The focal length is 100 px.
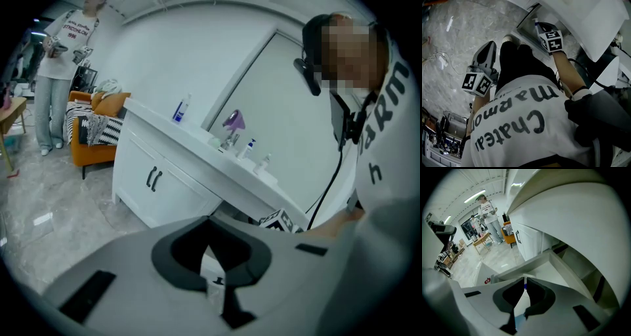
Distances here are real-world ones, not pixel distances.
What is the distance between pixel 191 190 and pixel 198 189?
0.030 m

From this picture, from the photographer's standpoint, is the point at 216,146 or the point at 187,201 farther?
the point at 216,146

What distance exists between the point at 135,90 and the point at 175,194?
4.602 ft

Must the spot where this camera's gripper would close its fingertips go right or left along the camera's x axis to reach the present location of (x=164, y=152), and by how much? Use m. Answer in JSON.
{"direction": "left", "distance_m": 0.193}

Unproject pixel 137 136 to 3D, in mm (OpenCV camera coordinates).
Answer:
(-345, -149, 402)

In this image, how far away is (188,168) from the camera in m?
0.375

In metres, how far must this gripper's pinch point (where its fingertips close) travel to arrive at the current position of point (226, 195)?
0.263

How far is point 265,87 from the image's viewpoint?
0.716 metres

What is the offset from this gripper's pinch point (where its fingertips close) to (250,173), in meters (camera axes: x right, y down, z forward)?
(0.115, -0.036, 0.175)

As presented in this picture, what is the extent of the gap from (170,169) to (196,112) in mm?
604

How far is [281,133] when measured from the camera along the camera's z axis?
77.6 cm

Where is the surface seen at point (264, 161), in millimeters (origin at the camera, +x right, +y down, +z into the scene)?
(389, -49, 651)

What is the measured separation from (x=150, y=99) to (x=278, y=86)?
4.310ft

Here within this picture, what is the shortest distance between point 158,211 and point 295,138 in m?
1.235

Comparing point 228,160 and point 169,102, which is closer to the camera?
point 228,160

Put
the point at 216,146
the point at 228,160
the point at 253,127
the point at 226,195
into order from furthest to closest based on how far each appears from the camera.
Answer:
the point at 253,127, the point at 216,146, the point at 226,195, the point at 228,160

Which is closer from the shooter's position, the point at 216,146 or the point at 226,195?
the point at 226,195

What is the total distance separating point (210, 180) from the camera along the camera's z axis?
364 mm

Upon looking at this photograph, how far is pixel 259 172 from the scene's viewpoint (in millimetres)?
675

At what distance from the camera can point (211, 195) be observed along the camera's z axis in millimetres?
377

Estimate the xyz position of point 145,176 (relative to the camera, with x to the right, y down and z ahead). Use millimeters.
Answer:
(-318, 41, 441)

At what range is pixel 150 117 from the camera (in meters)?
0.322

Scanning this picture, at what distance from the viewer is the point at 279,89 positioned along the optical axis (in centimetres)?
68.0

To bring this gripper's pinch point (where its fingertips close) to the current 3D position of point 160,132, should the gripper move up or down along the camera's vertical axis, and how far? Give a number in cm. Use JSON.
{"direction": "up", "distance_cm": 19.9}

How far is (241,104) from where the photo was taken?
81.6 cm

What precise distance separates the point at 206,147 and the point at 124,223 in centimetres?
82.1

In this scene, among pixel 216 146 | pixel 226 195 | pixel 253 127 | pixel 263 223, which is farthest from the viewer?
pixel 253 127
